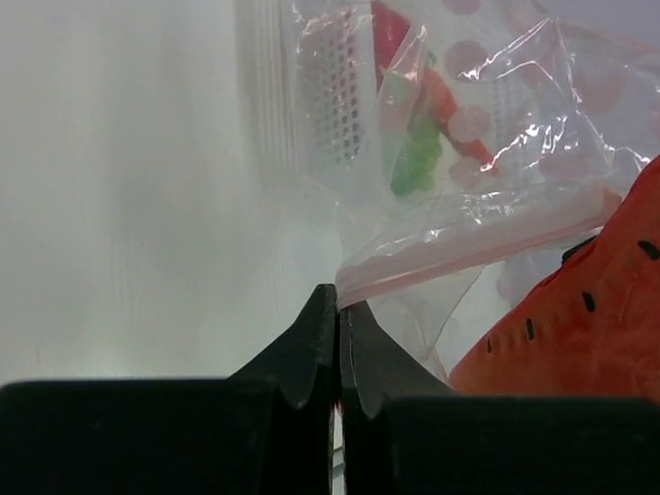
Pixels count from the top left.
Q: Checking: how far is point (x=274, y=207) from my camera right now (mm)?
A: ~414 millimeters
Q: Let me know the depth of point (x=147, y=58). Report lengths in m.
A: ~0.338 meters
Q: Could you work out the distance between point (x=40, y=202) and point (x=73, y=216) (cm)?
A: ~2.0 centimeters
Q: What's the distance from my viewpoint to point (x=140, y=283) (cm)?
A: ~32.4 centimeters
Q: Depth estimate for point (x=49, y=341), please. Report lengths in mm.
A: ~282 millimeters
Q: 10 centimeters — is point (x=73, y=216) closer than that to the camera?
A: Nope
